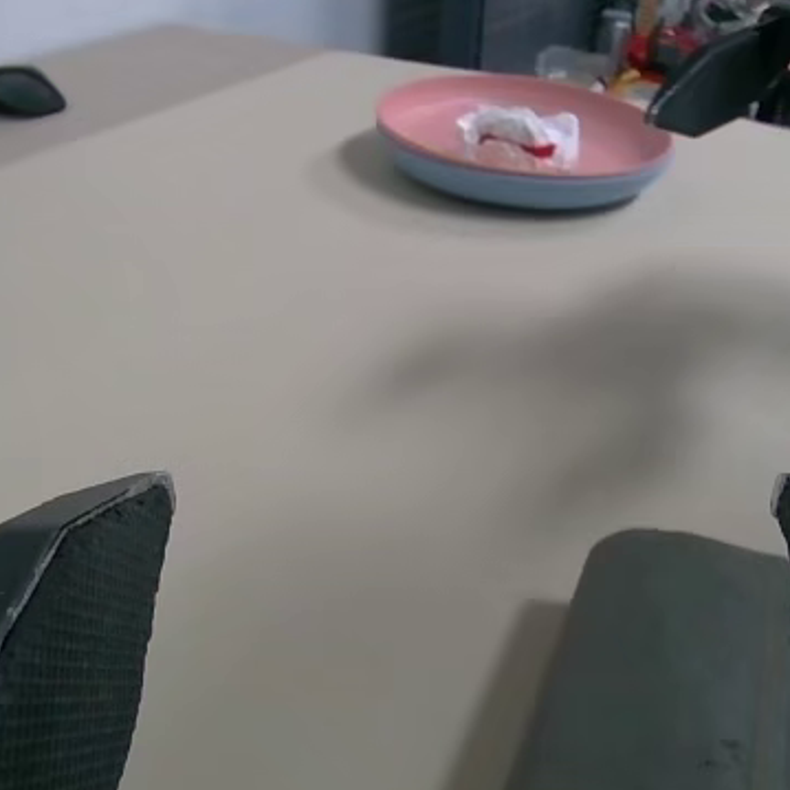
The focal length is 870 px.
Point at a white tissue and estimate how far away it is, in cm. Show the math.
Pixel: (498, 135)
Edge pixels: (462, 133), (578, 141)
Size in pixels = sqrt((578 - 462)^2 + (141 - 133)^2) = 116 px
Actual size: about 7.6 cm
Distance from the camera = focal length * actual size / size in pixels = 870 * 7.6 / 116 = 57.0 cm
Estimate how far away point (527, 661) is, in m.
0.23
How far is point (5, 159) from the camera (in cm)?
55.4
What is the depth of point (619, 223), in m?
0.50
